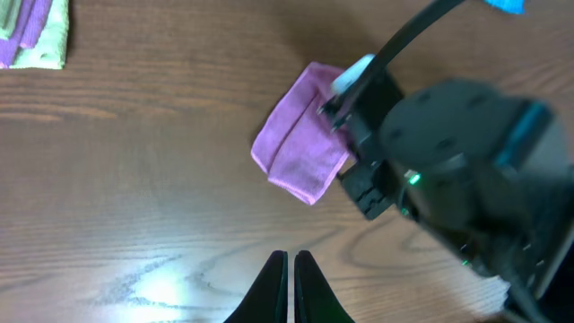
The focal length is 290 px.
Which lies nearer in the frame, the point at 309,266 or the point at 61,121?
the point at 309,266

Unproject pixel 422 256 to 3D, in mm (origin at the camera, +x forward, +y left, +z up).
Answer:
(458, -211, -149)

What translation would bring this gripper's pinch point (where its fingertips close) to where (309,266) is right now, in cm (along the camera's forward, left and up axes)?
(-1.6, -0.7, 0.5)

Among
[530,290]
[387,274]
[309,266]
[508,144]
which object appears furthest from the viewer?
[387,274]

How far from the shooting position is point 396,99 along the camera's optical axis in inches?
8.56

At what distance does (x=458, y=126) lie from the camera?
5.04 inches

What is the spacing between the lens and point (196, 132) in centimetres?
38.2

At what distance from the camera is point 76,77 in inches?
13.75

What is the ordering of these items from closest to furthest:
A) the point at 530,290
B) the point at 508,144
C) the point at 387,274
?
1. the point at 508,144
2. the point at 530,290
3. the point at 387,274

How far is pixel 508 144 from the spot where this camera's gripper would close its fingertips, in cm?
9.5

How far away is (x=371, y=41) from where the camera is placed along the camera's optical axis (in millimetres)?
452

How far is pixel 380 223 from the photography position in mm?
442

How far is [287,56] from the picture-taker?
41.7cm

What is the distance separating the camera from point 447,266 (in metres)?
0.47

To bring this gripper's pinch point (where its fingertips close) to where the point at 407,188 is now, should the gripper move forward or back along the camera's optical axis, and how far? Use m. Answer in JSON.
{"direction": "forward", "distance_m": 0.050}

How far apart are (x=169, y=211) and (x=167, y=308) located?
0.398 ft

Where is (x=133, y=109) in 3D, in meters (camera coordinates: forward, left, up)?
(0.363, 0.196, 0.066)

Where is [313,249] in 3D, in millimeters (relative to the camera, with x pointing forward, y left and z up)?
(414, -34, -125)

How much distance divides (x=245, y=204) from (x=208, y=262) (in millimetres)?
88

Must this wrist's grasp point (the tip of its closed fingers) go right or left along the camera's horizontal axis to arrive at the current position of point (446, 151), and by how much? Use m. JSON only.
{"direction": "right", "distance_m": 0.069}

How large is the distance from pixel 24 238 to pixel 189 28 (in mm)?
319

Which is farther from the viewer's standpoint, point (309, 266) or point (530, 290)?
point (530, 290)

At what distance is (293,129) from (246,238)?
16.0 centimetres

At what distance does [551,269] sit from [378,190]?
129 mm

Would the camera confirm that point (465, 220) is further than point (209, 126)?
No

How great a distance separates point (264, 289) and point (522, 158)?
10.9cm

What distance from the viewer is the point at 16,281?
1.069 ft
